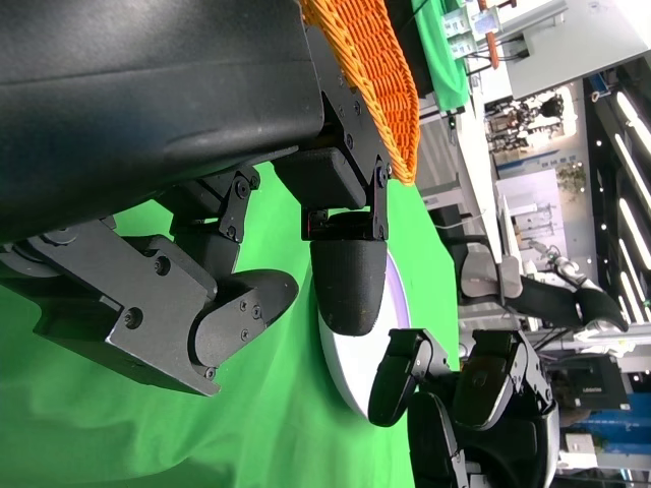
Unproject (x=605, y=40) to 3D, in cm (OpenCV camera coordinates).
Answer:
(80.3, -60.3, 116.0)

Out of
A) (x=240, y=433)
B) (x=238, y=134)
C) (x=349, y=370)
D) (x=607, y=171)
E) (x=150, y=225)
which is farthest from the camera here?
(x=607, y=171)

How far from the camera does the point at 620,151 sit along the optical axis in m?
4.418

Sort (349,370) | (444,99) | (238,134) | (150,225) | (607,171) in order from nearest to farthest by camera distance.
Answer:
1. (238,134)
2. (150,225)
3. (349,370)
4. (444,99)
5. (607,171)

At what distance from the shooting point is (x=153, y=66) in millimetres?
64

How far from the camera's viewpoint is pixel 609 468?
421.5cm

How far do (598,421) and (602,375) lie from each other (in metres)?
2.365

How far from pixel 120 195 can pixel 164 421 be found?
187 millimetres

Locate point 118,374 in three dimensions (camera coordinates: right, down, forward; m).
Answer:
(-0.105, 0.064, 0.194)

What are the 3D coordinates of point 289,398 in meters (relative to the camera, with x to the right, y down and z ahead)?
(-0.034, 0.118, 0.308)

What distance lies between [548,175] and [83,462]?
539.4cm

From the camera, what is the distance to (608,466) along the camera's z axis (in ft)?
13.835

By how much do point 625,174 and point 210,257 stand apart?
217.26 inches

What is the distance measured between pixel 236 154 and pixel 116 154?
22 millimetres

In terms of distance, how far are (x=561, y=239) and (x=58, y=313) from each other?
5.632 m

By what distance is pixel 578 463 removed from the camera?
158.49 inches

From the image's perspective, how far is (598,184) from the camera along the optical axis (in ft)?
15.025

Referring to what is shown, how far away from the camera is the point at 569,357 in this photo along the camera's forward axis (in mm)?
2650

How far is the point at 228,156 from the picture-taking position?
0.249 feet

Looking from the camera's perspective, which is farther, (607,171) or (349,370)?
(607,171)

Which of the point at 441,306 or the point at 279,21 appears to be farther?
the point at 441,306

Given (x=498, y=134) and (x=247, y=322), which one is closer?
(x=247, y=322)

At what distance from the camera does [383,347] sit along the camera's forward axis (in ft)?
1.557
